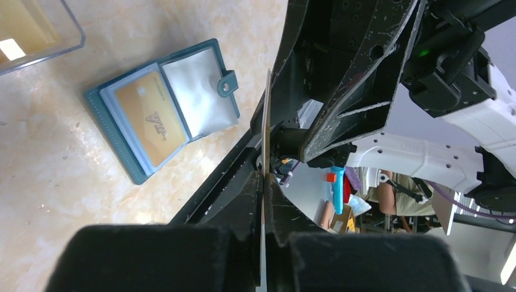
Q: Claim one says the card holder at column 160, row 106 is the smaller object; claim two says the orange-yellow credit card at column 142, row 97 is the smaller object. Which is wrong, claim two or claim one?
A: Claim one
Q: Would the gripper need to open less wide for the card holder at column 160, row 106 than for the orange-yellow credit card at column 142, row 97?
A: No
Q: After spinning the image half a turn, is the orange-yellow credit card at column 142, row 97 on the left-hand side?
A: No
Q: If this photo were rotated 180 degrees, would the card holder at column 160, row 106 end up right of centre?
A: Yes
